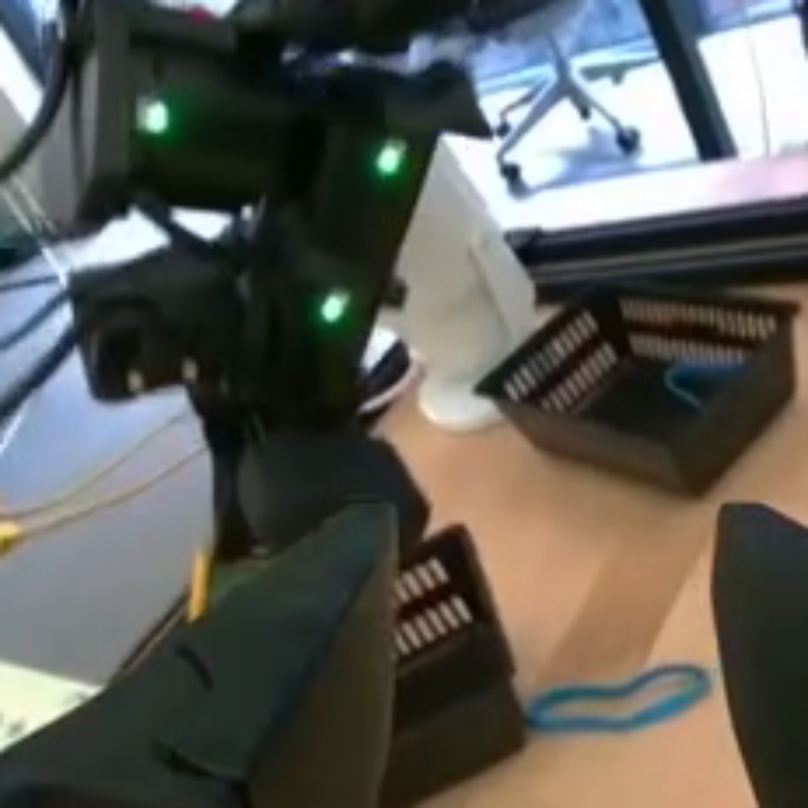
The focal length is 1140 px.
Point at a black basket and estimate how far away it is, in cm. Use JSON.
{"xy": [641, 386], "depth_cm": 66.7}
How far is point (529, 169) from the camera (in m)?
3.444
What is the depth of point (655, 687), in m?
0.481
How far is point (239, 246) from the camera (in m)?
0.406
